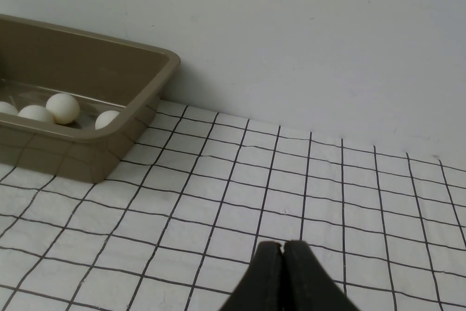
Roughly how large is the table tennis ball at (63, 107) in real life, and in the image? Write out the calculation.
True span ≈ 3.8 cm
Edges: (55, 95), (72, 120)
Span in the image = √((72 − 55)² + (120 − 95)²) = 30 px
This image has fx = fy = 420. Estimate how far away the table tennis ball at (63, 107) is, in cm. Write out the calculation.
Distance = focal length × true span ÷ span in the image = 420 × 3.8 ÷ 30 = 53.2 cm
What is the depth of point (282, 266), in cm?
9.9
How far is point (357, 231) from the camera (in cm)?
48.2
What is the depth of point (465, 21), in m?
0.51
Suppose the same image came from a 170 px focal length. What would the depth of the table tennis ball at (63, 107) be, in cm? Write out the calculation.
Distance = focal length × true span ÷ span in the image = 170 × 3.8 ÷ 30 = 21.5 cm
